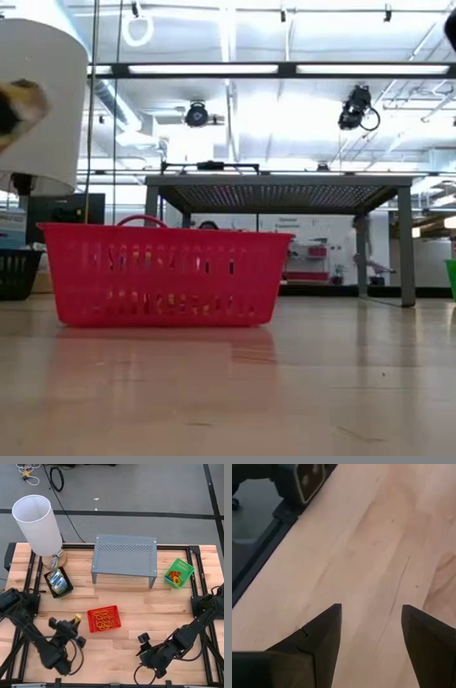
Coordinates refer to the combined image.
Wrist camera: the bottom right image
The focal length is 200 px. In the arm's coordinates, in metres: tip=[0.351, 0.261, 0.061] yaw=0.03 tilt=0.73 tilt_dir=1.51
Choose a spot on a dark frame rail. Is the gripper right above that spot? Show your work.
Dark frame rail: pixel (252, 570)
Going straight down, the gripper lands at: (360, 628)
Gap right in the picture ≈ -0.100 m
Gap up in the picture ≈ 0.050 m
Picture right, in the arm's axes = (cos(yaw), sin(yaw)) = (cos(0.03), sin(0.03)) = (1.000, 0.030)
Picture up, in the arm's axes = (-sin(yaw), cos(yaw)) = (-0.030, 1.000)
Move = gap right · picture right + gap up · picture up = -0.100 · (1.000, 0.030) + 0.050 · (-0.030, 1.000) = (-0.102, 0.047) m
Target = tip + move = (0.351, 0.261) + (-0.102, 0.047) = (0.249, 0.308) m
Distance to move = √((-0.102)² + 0.047²) = 0.112 m
Lined up (within 0.02 m)? 0.112 ≥ 0.02, so no
